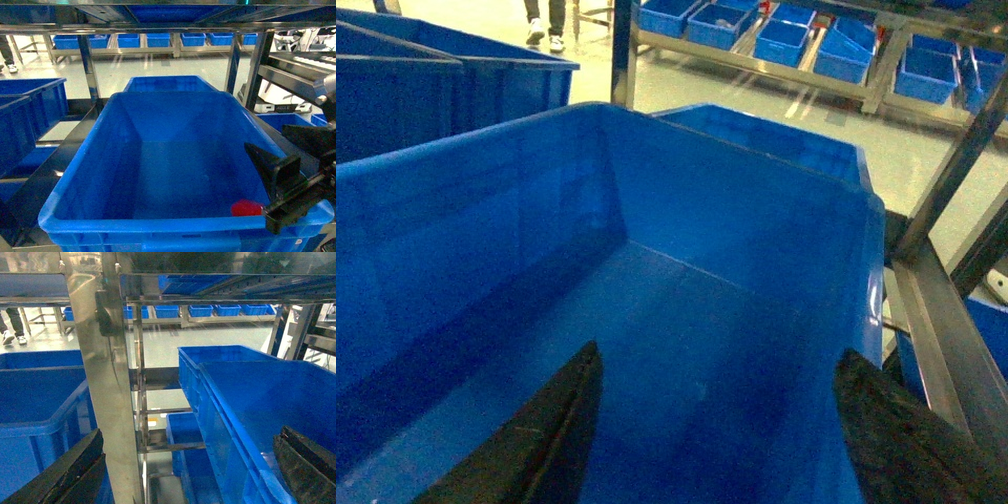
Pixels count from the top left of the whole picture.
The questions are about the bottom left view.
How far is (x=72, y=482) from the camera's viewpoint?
76mm

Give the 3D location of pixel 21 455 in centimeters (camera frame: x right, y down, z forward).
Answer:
(-23.1, 10.9, 32.2)

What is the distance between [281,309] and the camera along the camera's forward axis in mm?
925

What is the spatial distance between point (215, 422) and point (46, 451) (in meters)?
0.312

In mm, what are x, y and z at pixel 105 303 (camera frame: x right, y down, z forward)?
(-49, -60, 157)

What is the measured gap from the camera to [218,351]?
103.9 cm

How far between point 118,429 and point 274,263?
0.650 ft

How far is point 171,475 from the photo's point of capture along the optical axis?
1132mm

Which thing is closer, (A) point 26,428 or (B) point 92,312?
(B) point 92,312

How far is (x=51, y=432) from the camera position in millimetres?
309

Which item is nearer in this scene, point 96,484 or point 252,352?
point 96,484

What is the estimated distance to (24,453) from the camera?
1.055 ft

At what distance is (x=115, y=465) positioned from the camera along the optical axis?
24.2 cm

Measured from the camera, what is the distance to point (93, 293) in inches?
6.01

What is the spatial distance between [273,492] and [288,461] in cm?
15.6

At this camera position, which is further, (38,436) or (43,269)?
(38,436)

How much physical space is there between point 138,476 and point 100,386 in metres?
0.138

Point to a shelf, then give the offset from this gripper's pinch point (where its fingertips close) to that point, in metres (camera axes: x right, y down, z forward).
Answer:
(107, 384), offset (-0.066, -0.022, 0.089)
